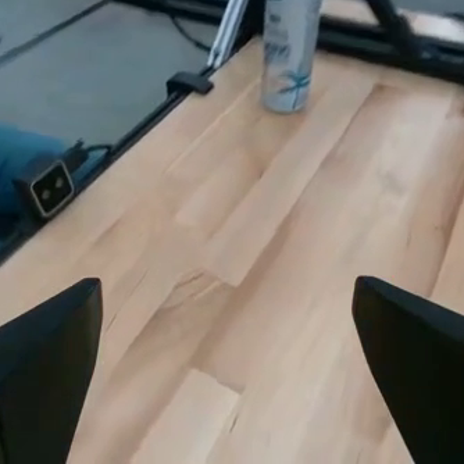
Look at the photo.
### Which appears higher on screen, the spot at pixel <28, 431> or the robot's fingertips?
the robot's fingertips

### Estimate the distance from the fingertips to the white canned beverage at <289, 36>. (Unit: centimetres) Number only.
42.8

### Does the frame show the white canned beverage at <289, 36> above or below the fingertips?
above

